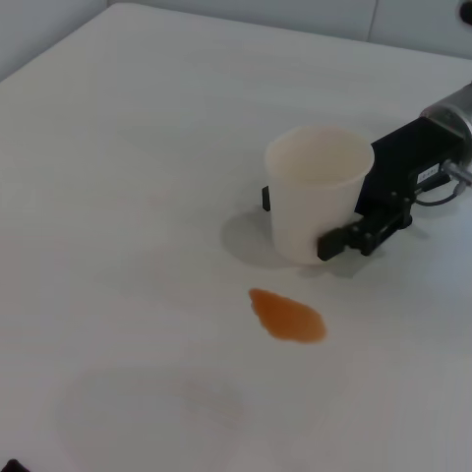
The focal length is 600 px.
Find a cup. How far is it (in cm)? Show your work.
Pixel: (317, 202)
Edge pixels: (281, 255), (331, 126)
Size in the image = √((331 - 281)² + (255 - 126)²) = 138 px
Real size ≈ 9.7 cm
Depth = focal length × real size / size in the image = 600 × 9.7 / 138 = 42.2 cm
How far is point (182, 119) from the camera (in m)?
0.612
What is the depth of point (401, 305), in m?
0.415
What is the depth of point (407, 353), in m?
0.379
